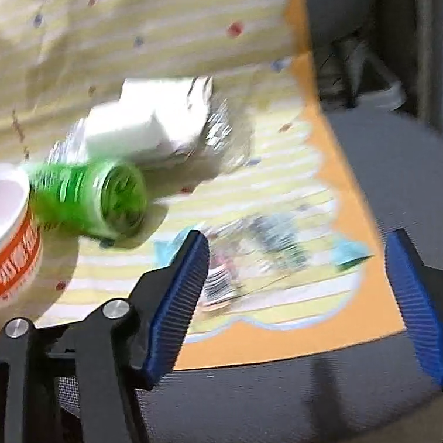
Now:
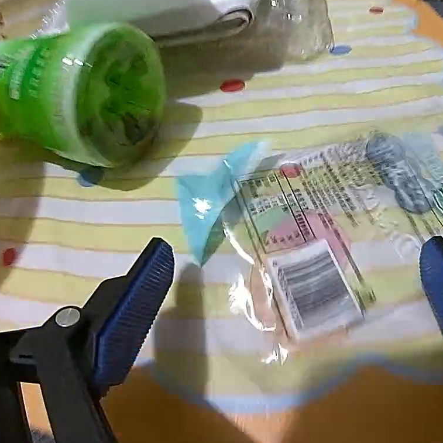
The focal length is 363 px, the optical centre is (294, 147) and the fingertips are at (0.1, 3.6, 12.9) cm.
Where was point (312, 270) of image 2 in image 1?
[216, 277]
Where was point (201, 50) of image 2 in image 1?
[168, 168]
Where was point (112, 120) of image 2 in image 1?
[119, 212]
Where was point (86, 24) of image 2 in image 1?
[100, 159]
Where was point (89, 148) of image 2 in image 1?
[108, 228]
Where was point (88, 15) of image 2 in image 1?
[97, 151]
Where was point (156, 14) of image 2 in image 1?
[138, 151]
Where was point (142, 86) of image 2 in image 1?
[134, 194]
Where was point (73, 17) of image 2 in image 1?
[89, 152]
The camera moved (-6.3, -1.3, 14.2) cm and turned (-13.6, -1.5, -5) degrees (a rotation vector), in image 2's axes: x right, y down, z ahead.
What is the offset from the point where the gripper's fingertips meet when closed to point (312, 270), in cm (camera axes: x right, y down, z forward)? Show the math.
Same point in image 1: (216, 277)
Lens distortion: too large to triangulate
Depth ≈ 12.8 cm
Right of the camera ≈ 0.6 cm
Down from the camera ≈ 4.5 cm
From the fingertips = (right, down, depth) - fingertips = (0.6, 4.5, 12.8) - (0.1, 3.6, 12.9) = (0.5, 0.9, -0.1) cm
Between the fingers? yes
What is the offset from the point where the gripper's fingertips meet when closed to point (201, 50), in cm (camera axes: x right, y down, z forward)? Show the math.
Same point in image 1: (168, 168)
Lens distortion: too large to triangulate
Depth ≈ 22.3 cm
Right of the camera ≈ -6.1 cm
Down from the camera ≈ -6.3 cm
From the fingertips = (right, down, depth) - fingertips = (-6.1, -6.3, 22.3) - (0.1, 3.6, 12.9) = (-6.2, -9.9, 9.4) cm
Between the fingers? no
